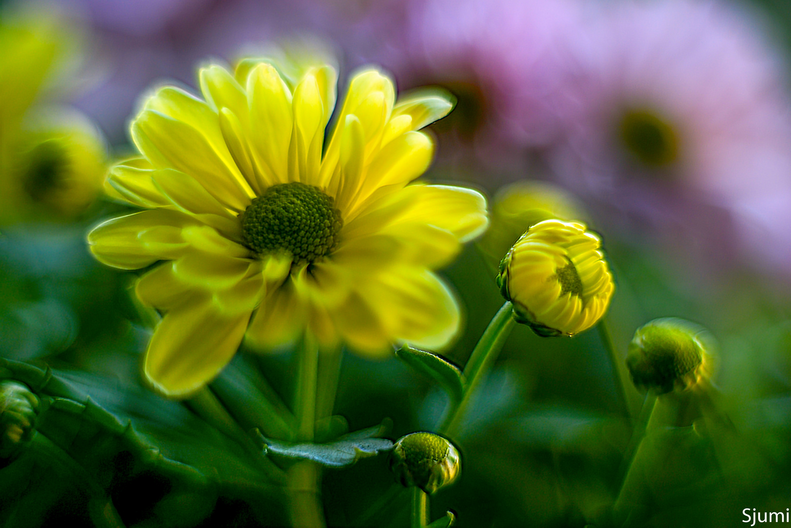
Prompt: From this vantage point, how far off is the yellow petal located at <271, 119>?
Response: 9.8 centimeters

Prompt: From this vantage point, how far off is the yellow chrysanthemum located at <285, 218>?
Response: 9.7 centimeters

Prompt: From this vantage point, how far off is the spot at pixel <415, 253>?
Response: 8.7 centimeters

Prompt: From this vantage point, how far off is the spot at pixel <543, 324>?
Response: 9.3 centimeters

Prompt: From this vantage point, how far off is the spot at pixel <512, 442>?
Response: 12.9 centimeters

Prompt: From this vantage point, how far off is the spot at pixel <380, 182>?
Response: 9.7 centimeters

